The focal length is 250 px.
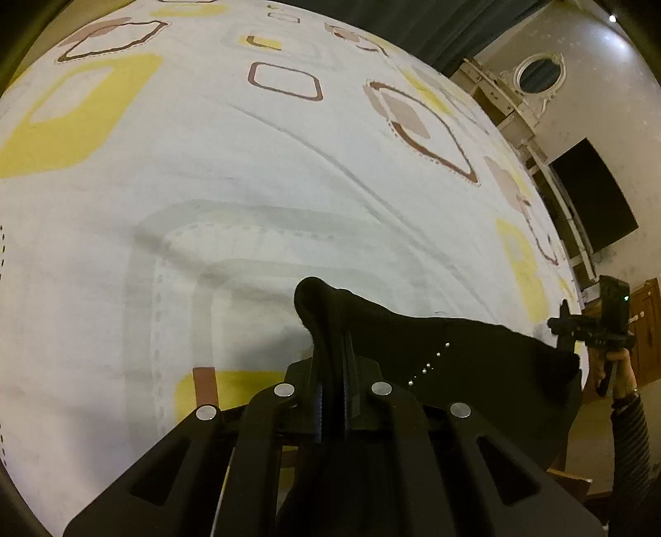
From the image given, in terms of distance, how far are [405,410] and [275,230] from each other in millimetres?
150

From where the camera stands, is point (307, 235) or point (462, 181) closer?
point (307, 235)

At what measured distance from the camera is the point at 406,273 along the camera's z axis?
0.221 metres

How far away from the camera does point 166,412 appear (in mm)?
105

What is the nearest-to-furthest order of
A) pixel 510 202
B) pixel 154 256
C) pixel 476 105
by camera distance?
pixel 154 256, pixel 510 202, pixel 476 105

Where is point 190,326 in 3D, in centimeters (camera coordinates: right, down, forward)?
(-8.3, 3.1, 13.1)

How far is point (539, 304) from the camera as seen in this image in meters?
0.365

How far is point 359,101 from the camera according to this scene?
32.8 centimetres

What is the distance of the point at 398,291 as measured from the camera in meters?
0.209

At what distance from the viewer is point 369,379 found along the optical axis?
0.084m

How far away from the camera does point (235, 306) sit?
14.8 cm

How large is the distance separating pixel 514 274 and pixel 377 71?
1.765ft

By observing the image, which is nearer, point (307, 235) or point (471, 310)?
point (307, 235)

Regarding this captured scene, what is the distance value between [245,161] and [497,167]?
698 millimetres

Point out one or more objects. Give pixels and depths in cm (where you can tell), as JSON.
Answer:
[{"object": "dark screen", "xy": [591, 194]}, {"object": "white bedsheet", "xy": [248, 186], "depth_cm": 18.4}, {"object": "oval mirror", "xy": [537, 79]}, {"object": "black pants", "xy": [475, 364]}]

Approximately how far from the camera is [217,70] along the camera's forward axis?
0.228 metres

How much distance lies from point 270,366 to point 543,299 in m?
0.532

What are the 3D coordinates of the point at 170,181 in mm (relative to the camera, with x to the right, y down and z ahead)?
(-123, -71, 155)
